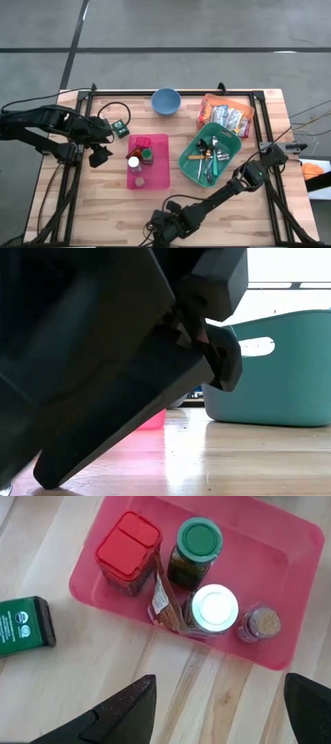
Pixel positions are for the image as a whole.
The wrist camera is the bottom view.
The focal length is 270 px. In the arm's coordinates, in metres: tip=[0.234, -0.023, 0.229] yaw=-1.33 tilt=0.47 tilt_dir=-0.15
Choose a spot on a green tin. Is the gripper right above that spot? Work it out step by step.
Green tin: at (6, 630)
Spot straight below the gripper: (170, 667)
Error right in the picture ~ -0.178 m
Error up in the picture ~ 0.041 m
Picture right, in the arm's axes = (cos(yaw), sin(yaw)) = (cos(-1.33), sin(-1.33)) = (0.238, -0.971)
Picture up, in the arm's axes = (-sin(yaw), cos(yaw)) = (0.971, 0.238)
Move = error right * picture right + error up * picture up = -0.178 * (0.238, -0.971) + 0.041 * (0.971, 0.238) = (-0.003, 0.183) m
Target = tip + move = (0.234, -0.023) + (-0.003, 0.183) = (0.231, 0.160) m
Distance to move = sqrt((-0.003)**2 + 0.183**2) = 0.183 m
Lined up (within 0.02 m)? 0.183 >= 0.02, so no
